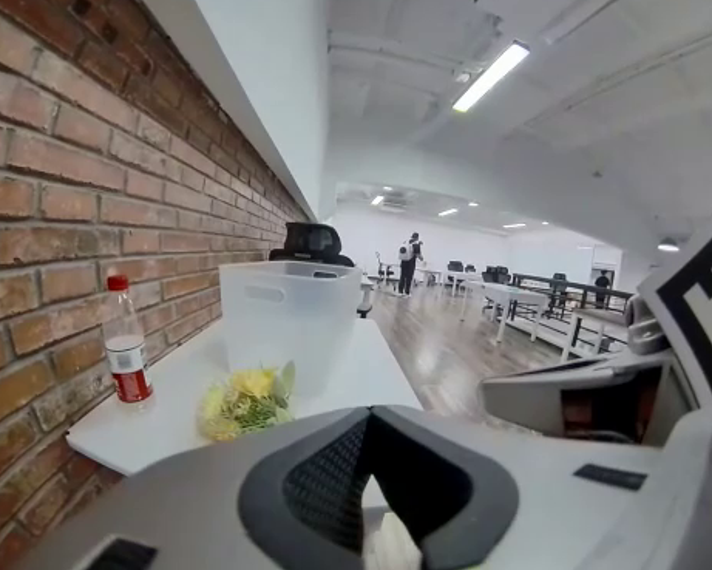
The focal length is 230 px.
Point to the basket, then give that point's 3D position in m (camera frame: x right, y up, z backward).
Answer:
[292, 322], at (-0.111, -0.065, -0.396)

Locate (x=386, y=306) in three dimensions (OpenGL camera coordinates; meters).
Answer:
(0.565, -0.393, -4.183)

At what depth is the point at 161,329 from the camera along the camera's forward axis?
1.509ft

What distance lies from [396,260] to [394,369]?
16.363ft

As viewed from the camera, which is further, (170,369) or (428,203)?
(428,203)

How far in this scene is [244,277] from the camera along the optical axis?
394mm

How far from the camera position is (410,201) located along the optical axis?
493.2cm

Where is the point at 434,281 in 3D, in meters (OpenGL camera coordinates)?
(1.867, 0.079, -5.336)

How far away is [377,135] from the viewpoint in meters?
2.975

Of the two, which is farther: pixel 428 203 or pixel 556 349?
pixel 428 203

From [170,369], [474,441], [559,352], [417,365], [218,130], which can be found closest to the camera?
[474,441]

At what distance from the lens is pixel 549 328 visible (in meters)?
3.224

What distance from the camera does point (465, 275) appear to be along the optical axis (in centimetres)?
474.2

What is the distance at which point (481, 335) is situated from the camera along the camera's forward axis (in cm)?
301.1

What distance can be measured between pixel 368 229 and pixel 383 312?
2234 millimetres

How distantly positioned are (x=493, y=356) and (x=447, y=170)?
272.0 centimetres

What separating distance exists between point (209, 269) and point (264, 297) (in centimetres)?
44.2

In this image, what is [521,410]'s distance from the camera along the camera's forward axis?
0.111m

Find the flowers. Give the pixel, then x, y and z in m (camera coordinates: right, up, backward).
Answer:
(246, 400), at (-0.149, -0.157, -0.279)
